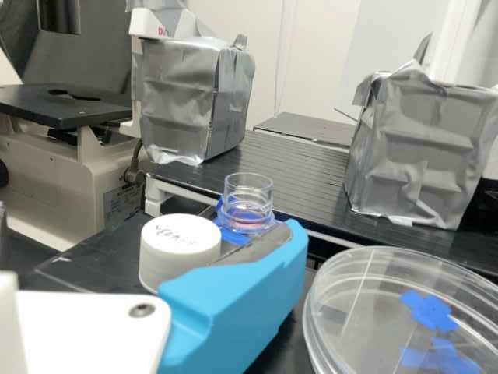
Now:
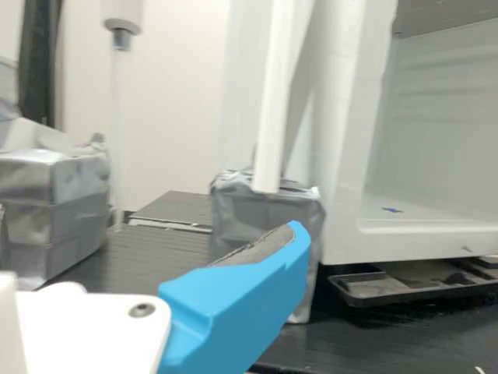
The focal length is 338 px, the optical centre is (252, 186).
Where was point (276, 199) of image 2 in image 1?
[453, 93]
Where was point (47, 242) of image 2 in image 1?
[208, 125]
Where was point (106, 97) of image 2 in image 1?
[224, 16]
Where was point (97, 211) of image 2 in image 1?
[242, 108]
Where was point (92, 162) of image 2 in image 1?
[244, 58]
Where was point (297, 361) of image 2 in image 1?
[452, 256]
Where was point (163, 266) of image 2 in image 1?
[297, 167]
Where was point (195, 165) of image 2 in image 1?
[304, 92]
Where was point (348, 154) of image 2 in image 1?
out of view
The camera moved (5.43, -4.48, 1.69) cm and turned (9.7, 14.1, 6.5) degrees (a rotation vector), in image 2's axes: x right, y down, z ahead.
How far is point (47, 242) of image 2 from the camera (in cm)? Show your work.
In image 1: (208, 125)
Lens distortion: small
Corrected for the turn = (208, 125) rotated by (-9.7, -14.1, -6.5) degrees = (116, 191)
Shift in x = 116 - 47 = 69 px
Pixels from centre = 116 - 252 = -136 px
Depth = (focal length * move right - pixels from centre * move ahead) / shift = (338 * 5.43 - (-136) * 1.69) / 69 = (1835.34 - (-229.84)) / 69 = 2065.18 / 69 = 29.9 cm
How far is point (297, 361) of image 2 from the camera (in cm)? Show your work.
In image 1: (452, 256)
Lens distortion: small
Corrected for the turn = (452, 256) rotated by (-9.7, -14.1, -6.5) degrees = (367, 290)
Shift in y = 290 - 361 = -71 px
Pixels from centre = 290 - 186 = 104 px
Depth = (focal length * move down - pixels from centre * move ahead) / shift = (338 * (-4.48) - 104 * 1.69) / (-71) = (-1514.24 - 175.76) / (-71) = -1690 / (-71) = 23.8 cm
